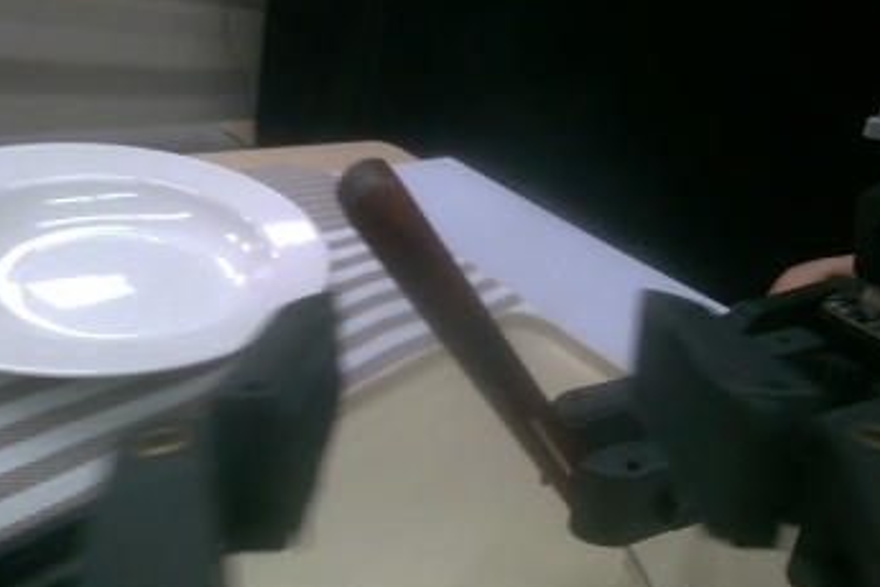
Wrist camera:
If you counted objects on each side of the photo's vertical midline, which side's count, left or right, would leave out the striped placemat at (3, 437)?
right
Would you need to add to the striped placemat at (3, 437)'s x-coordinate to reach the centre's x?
yes
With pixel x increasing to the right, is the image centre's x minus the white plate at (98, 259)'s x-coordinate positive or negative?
positive
